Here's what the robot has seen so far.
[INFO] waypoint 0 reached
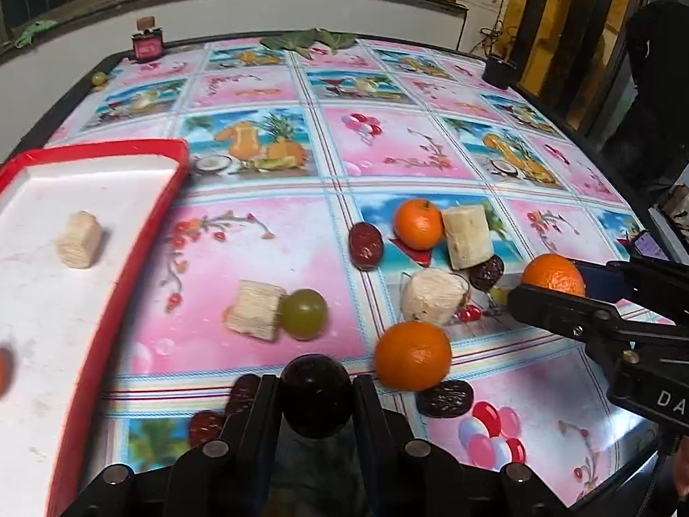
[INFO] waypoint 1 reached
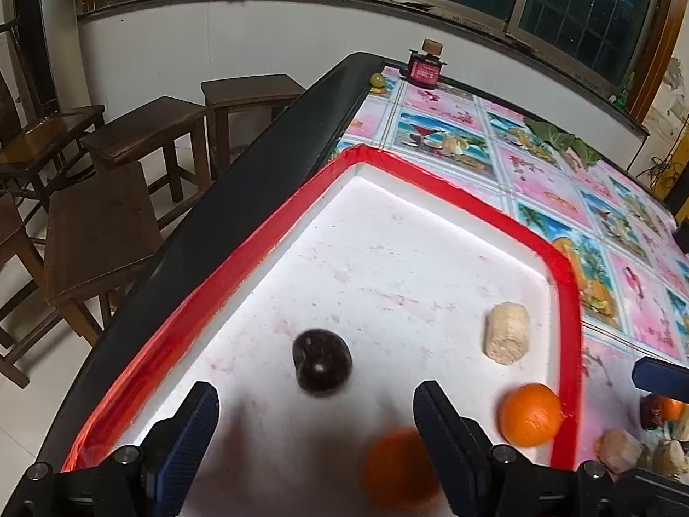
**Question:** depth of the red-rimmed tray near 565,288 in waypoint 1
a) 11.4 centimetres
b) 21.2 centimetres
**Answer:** b

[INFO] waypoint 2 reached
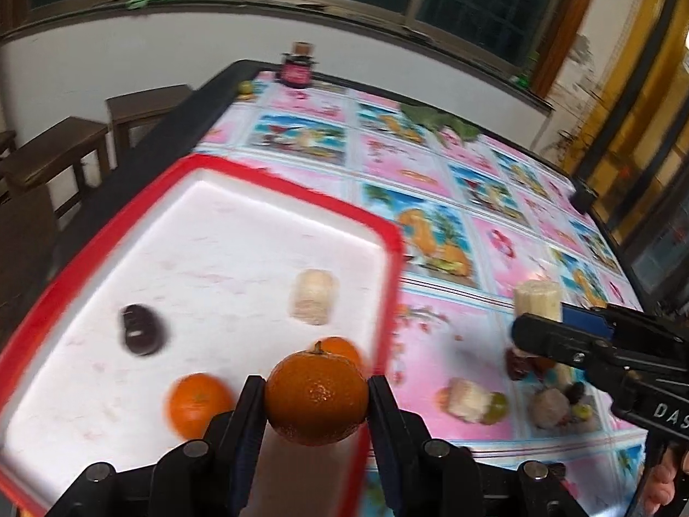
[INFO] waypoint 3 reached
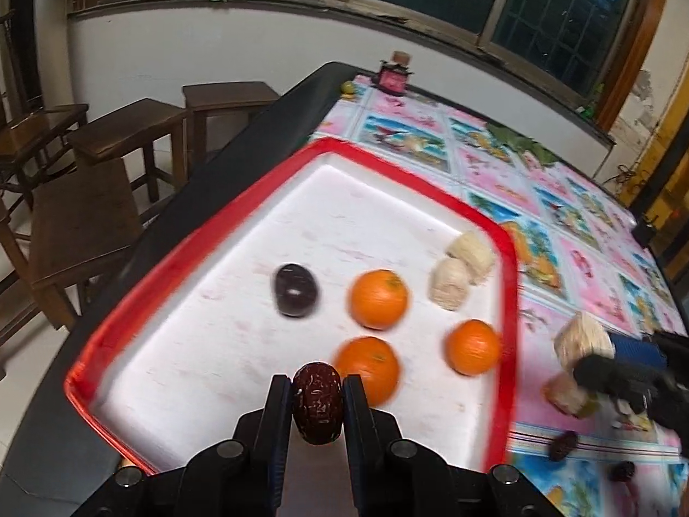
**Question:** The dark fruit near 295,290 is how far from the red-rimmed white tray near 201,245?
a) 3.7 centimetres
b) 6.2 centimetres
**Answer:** b

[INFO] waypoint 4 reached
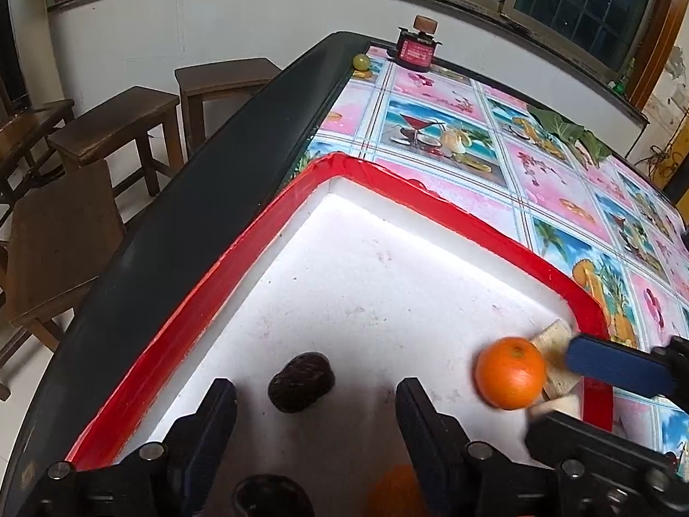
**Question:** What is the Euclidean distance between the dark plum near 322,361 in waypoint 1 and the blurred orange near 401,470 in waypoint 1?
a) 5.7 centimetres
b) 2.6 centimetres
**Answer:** a

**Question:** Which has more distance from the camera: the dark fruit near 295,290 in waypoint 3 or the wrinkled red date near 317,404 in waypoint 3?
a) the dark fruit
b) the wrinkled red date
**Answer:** a

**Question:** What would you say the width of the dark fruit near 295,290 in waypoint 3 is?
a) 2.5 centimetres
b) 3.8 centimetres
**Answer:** a

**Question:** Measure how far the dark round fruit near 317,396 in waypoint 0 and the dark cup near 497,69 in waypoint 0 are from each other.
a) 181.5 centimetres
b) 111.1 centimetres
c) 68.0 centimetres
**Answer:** c

